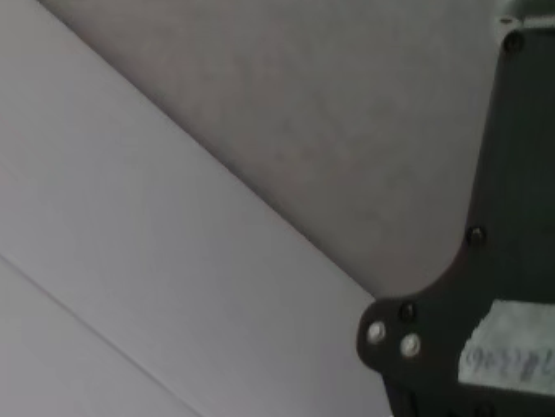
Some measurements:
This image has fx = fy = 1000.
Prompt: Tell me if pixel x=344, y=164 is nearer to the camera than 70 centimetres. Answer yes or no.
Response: No

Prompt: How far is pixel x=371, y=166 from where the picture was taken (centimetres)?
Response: Depth: 97.9 centimetres.

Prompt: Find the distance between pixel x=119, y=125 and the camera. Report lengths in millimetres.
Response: Estimated at 877 millimetres.

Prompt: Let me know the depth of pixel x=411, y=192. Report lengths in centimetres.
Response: 98.8 centimetres from the camera.

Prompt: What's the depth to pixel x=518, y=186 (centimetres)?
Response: Looks like 20.7 centimetres.

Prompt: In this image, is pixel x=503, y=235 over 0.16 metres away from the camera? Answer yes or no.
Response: Yes

